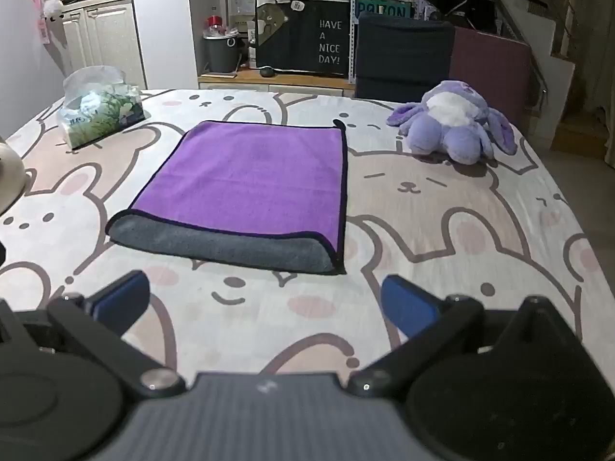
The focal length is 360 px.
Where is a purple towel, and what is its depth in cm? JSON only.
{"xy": [243, 193], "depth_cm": 51.2}
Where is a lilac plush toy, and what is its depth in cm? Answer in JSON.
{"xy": [453, 118], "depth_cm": 55.2}
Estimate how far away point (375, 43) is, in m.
1.219
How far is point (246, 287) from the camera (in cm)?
38.6
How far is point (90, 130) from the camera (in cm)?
65.4
